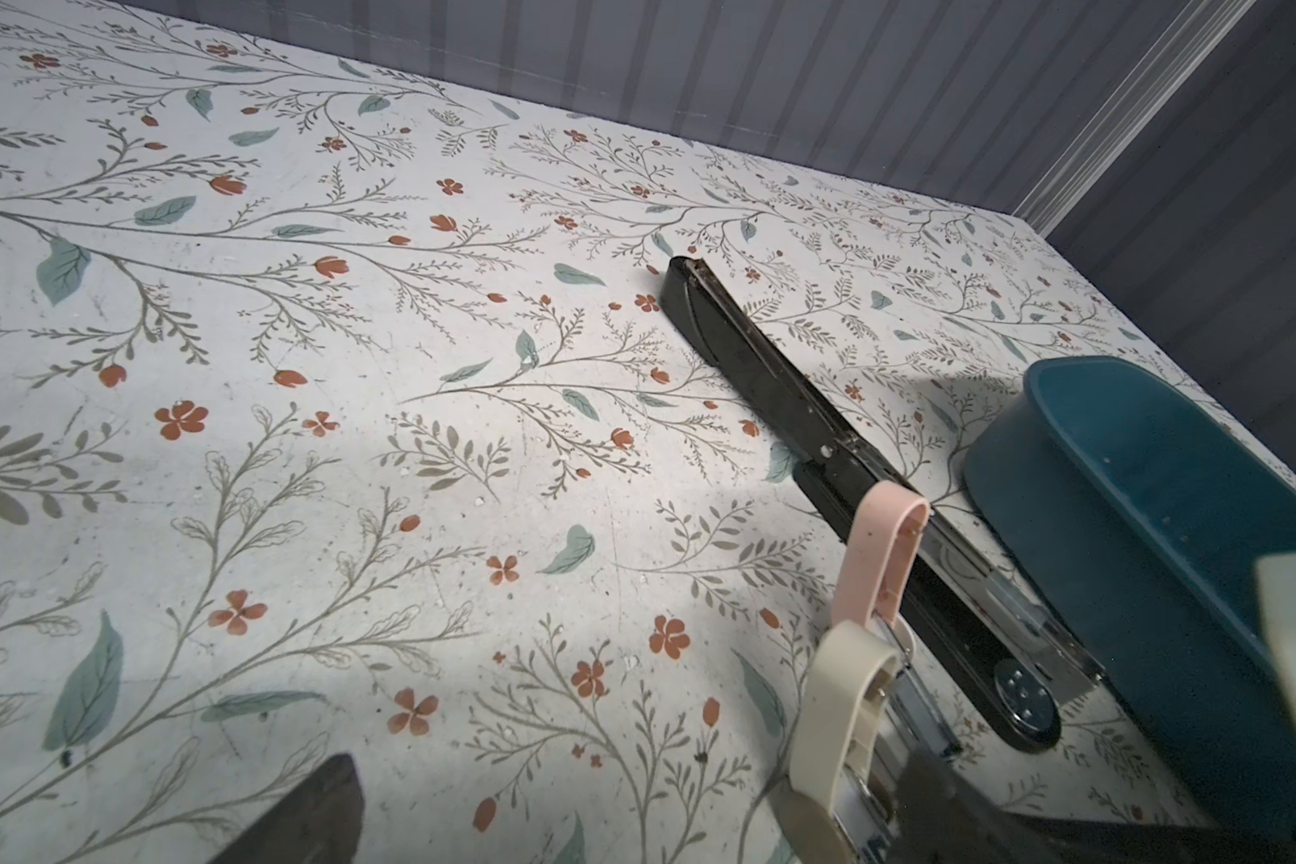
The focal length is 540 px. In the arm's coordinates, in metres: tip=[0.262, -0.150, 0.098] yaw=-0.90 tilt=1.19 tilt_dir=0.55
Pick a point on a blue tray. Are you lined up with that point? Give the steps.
Blue tray: at (1114, 510)
Going straight down, the gripper lands at: (537, 862)
Error right in the image: about 0.241 m
Error up in the image: about 0.124 m
Image right, in the arm's axes = (cos(yaw), sin(yaw)) = (cos(-0.90), sin(-0.90)) = (0.622, -0.783)
Image up, in the arm's axes = (-sin(yaw), cos(yaw)) = (0.783, 0.622)
Move = error right * image right + error up * image up = 0.241 * (0.622, -0.783) + 0.124 * (0.783, 0.622) = (0.247, -0.112) m
Target = tip + move = (0.262, -0.150) + (0.247, -0.112) = (0.509, -0.262) m
Length of the move = sqrt(0.247^2 + (-0.112)^2) = 0.271 m
Lined up (within 0.02 m)? 0.271 >= 0.02, so no
